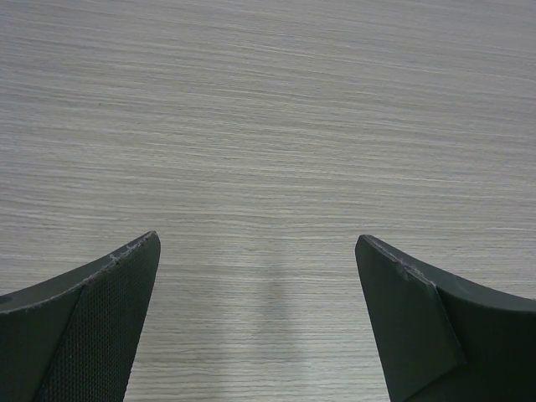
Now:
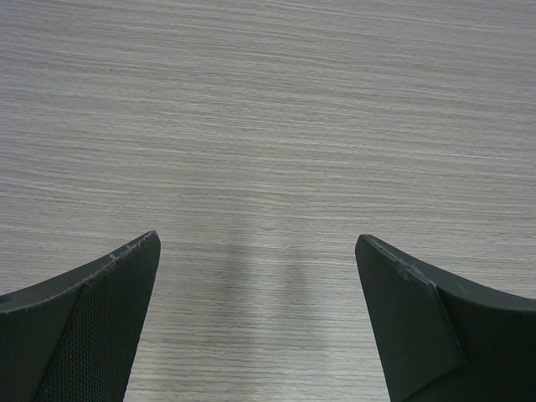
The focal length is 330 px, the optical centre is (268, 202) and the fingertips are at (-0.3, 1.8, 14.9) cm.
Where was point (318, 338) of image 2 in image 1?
[301, 350]
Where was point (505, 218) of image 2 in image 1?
[461, 233]
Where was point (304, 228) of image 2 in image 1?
[284, 247]
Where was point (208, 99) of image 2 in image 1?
[192, 131]
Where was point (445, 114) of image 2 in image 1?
[405, 143]
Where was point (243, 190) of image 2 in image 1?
[227, 214]
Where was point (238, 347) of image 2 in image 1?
[226, 363]
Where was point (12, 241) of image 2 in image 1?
[1, 268]
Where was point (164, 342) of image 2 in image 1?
[154, 362]
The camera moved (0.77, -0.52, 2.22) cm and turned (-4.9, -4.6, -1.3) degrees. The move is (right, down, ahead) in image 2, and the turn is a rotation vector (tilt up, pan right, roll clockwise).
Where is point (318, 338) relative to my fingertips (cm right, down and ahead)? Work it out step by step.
In image 1: (301, 350)
Lens distortion: small
Without the rotation = (301, 350) rotated by (4.9, 4.6, 1.3) degrees = (323, 320)
Parallax in y = 320 - 338 = -18 px
Pixels from centre = 320 - 202 = 118 px
Depth = (focal length · move down - pixels from centre · move ahead) / parallax = (330 · (-0.52) - 118 · 2.22) / (-18) = (-171.6 - 261.96) / (-18) = -433.56 / (-18) = 24.1 cm
Right of the camera = (x - centre x) · depth / focal length = (318 - 268) · 24.1 / 330 = 3.7 cm
Down from the camera = (y - centre y) · depth / focal length = (338 - 202) · 24.1 / 330 = 9.9 cm
Offset = (right, down, depth) - fingertips = (3.7, 9.9, 24.1) - (-0.3, 1.8, 14.9) = (4.0, 8.1, 9.2) cm
Between the fingers? no
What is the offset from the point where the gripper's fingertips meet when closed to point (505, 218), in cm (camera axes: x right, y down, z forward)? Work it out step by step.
In image 1: (461, 233)
Lens distortion: small
Without the rotation = (461, 233) rotated by (4.9, 4.6, 1.3) degrees = (497, 210)
Parallax in x = 497 - 505 = -8 px, too small to triangulate
Depth by eye ≈ 28.2 cm
Right of the camera ≈ 20.5 cm
Down from the camera ≈ 1.3 cm
Offset = (right, down, depth) - fingertips = (20.5, 1.3, 28.2) - (-0.3, 1.8, 14.9) = (20.8, -0.5, 13.3) cm
Between the fingers? no
